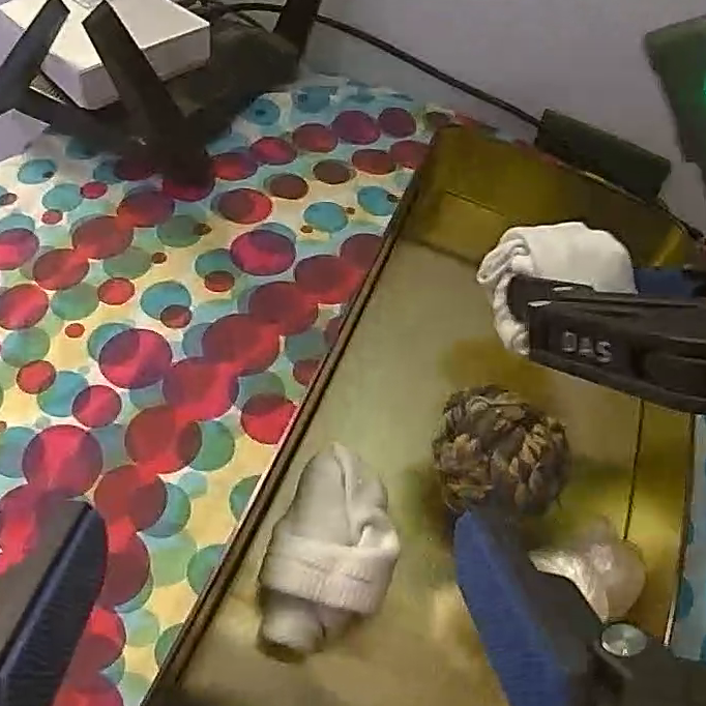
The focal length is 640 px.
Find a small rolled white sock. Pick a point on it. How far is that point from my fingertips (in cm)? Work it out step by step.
Where the fingertips would meet: at (277, 504), depth ≈ 13.1 cm
Small rolled white sock: at (328, 557), depth ≈ 19.3 cm
Forward = object depth - fingertip depth = 19.3 - 13.1 = 6.2 cm
Right of the fingertips ≈ 1.6 cm
Down from the fingertips ≈ 3.4 cm
Total distance = √(forward² + right² + down²) = √(6.2² + 1.6² + 3.4²) = 7.2 cm
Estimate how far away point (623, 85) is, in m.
0.356
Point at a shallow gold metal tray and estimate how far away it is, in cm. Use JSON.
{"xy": [668, 453], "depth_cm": 23.4}
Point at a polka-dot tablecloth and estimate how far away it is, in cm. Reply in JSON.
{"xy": [41, 340], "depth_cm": 28.6}
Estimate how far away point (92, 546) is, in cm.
10.4
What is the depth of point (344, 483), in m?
0.214
